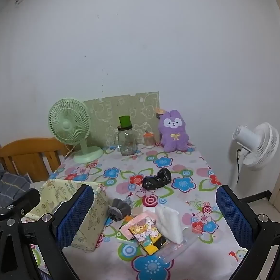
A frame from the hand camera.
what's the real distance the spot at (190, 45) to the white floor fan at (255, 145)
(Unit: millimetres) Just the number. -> 627
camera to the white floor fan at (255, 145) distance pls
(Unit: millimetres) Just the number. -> 598
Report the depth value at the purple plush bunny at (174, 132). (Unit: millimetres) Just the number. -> 677
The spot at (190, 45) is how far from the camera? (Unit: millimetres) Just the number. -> 632
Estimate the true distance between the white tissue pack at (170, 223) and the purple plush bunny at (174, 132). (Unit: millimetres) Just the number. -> 489
